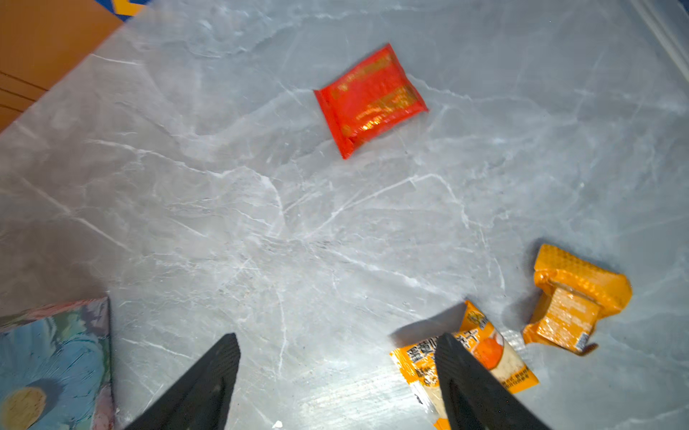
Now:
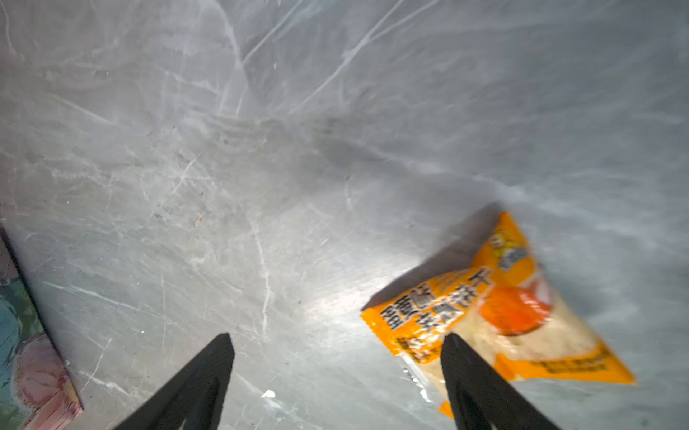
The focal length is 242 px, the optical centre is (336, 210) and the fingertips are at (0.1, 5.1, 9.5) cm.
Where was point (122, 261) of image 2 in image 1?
[189, 321]
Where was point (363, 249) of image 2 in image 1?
[341, 311]
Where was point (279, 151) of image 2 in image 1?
[298, 255]
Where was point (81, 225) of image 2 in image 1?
[166, 296]
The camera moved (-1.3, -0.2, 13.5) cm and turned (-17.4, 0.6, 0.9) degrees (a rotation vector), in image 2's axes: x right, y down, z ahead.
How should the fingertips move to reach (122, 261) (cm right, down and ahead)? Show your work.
Match in image 1: (189, 321)
Lens distortion: small
With the camera's turn undone = (189, 321) rotated by (17.4, -0.6, -0.9) degrees = (199, 243)
Shift in x = 199 - 122 = 77 px
Pixels from centre = 199 - 336 = -137 px
Depth = (focal length * move right - pixels from centre * move ahead) / shift = (242 * (-1.3) - (-137) * 13.5) / 77 = (-314.6 - (-1849.5)) / 77 = 1534.9 / 77 = 19.9 cm
Right of the camera: about -17.6 cm
Down from the camera: about 4.0 cm
Offset = (right, down, depth) - fingertips = (-17.6, 4.0, 19.9) - (0.1, 5.1, 9.5) = (-17.7, -1.1, 10.4) cm
Between the fingers? no
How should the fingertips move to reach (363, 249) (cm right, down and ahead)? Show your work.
Match in image 1: (341, 311)
Lens distortion: small
With the camera's turn undone = (341, 311) rotated by (17.4, -0.6, -0.9) degrees = (339, 232)
Shift in x = 339 - 363 = -24 px
Pixels from centre = 339 - 336 = 3 px
Depth = (focal length * move right - pixels from centre * move ahead) / shift = (242 * (-1.3) - 3 * 13.5) / (-24) = (-314.6 - 40.5) / (-24) = -355.1 / (-24) = 14.8 cm
Right of the camera: about 1.6 cm
Down from the camera: about 2.2 cm
Offset = (right, down, depth) - fingertips = (1.6, 2.2, 14.8) - (0.1, 5.1, 9.5) = (1.5, -2.9, 5.3) cm
Between the fingers? no
